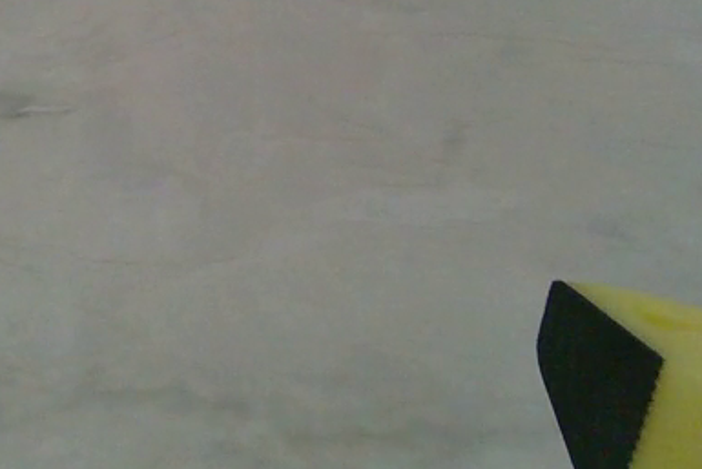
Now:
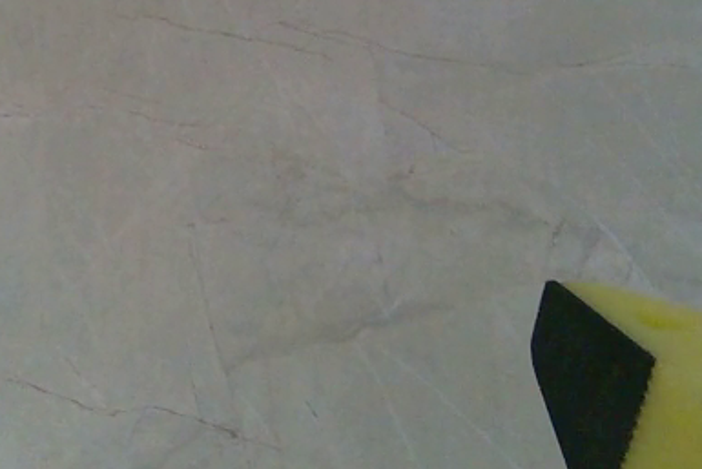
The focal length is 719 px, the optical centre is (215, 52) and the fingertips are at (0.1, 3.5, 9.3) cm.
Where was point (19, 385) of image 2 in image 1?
out of view
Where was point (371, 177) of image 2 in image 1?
[69, 376]
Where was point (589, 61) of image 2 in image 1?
[236, 255]
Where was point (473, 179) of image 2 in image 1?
[151, 368]
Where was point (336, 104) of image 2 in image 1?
[41, 311]
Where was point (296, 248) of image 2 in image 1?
[7, 452]
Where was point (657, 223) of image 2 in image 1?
[290, 390]
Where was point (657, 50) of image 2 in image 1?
[283, 241]
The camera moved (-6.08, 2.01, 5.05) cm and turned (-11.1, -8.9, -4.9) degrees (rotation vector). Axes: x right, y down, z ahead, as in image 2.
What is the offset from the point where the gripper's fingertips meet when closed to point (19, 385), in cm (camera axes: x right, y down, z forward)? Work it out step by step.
In image 1: out of view, so can't triangulate
Depth ≈ 21.9 cm
Right of the camera ≈ -6.0 cm
Down from the camera ≈ 10.3 cm
Offset = (right, down, depth) - fingertips = (-6.0, 10.3, 21.9) - (0.1, 3.5, 9.3) = (-6.1, 6.8, 12.6) cm
Is that point where the fingertips would close? no
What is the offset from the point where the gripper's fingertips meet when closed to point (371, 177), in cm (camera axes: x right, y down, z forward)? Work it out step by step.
In image 1: (69, 376)
Lens distortion: small
Without the rotation = (69, 376) rotated by (11.1, 8.9, 4.9) degrees = (169, 208)
Parallax in x = 169 - 371 = -202 px
Pixels from centre = 169 - 215 = -46 px
Depth = (focal length * move right - pixels from centre * move ahead) / parallax = (719 * (-6.08) - (-46) * 5.05) / (-202) = (-4371.52 - (-232.3)) / (-202) = -4139.22 / (-202) = 20.5 cm
Right of the camera = (x - centre x) * depth / focal length = (371 - 215) * 20.5 / 719 = 4.4 cm
Down from the camera = (y - centre y) * depth / focal length = (177 - 52) * 20.5 / 719 = 3.6 cm
Offset = (right, down, depth) - fingertips = (4.4, 3.6, 20.5) - (0.1, 3.5, 9.3) = (4.3, 0.1, 11.2) cm
Is that point where the fingertips would close? no
